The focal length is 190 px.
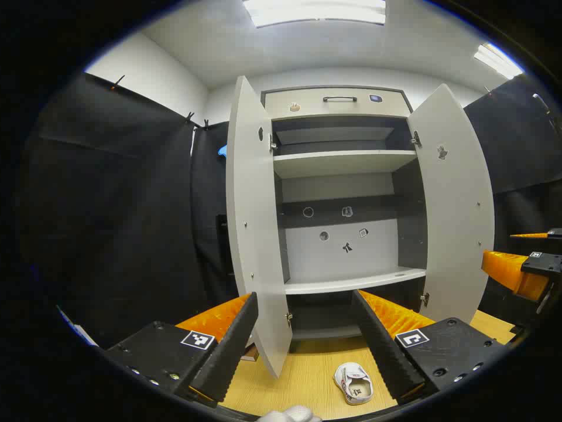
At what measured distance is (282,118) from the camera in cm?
53.3

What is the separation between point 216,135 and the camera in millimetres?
1100

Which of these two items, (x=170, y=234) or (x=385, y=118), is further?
(x=170, y=234)

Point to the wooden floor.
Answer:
(311, 375)

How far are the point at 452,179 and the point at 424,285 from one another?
37.1 cm

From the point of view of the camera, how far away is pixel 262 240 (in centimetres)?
37.5

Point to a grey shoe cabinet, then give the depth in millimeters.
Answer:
(345,193), 676 millimeters

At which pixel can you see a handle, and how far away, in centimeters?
(339, 100), 50.2 centimeters

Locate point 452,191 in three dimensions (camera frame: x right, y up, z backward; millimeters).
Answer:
(407, 57, -308)

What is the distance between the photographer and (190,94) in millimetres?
1332

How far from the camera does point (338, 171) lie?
0.647 meters

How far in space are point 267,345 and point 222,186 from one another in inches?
37.78

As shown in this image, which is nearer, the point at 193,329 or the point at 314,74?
the point at 193,329

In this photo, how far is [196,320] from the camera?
0.095 metres

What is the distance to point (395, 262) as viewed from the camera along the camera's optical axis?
62.9cm

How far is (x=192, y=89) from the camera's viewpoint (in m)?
1.353

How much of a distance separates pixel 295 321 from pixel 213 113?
1.933 m

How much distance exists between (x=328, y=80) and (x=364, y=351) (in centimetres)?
226.8

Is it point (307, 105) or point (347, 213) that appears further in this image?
point (347, 213)

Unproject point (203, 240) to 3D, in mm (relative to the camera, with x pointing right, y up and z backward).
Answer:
(-453, -185, -1008)
